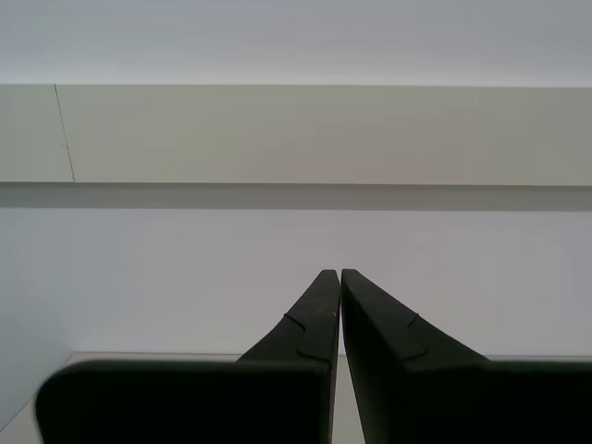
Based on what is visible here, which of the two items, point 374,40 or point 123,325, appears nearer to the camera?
point 374,40

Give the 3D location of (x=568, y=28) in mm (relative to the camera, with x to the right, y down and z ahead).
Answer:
(314, -233, 427)

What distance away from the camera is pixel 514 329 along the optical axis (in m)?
0.59

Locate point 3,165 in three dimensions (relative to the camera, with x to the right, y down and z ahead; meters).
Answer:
(-0.392, -0.078, 0.469)

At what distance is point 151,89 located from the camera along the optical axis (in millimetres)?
437

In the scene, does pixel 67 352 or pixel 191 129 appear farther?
pixel 67 352

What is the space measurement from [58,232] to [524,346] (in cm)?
76.5

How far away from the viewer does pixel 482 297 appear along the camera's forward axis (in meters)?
0.57

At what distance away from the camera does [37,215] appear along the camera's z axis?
523mm

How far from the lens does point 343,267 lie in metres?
0.56

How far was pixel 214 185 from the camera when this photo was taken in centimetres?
51.7

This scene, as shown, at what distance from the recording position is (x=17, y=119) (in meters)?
0.45

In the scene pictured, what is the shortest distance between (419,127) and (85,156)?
43.2 cm

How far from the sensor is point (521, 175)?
1.577 feet

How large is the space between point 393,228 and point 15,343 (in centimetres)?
62.7

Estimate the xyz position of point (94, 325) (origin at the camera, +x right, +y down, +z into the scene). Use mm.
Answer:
(-332, 159, 572)

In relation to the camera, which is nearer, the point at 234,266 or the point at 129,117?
the point at 129,117

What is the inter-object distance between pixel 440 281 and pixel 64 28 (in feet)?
1.98

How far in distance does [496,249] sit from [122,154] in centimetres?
55.1

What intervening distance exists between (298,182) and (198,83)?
17.2 cm

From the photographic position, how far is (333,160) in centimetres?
47.1
